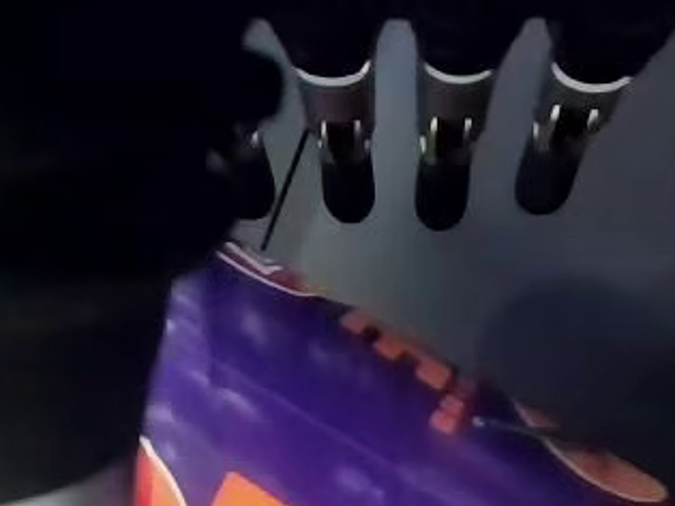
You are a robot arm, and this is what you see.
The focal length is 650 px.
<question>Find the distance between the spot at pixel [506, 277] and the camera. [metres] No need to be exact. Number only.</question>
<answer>0.23</answer>
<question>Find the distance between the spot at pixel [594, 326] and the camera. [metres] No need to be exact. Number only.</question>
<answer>0.22</answer>
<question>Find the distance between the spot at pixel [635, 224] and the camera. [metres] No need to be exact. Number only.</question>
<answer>0.21</answer>
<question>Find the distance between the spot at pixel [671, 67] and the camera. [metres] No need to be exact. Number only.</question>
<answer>0.20</answer>
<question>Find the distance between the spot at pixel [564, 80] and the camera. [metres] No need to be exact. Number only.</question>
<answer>0.12</answer>
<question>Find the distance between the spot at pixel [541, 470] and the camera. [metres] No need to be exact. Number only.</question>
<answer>0.10</answer>
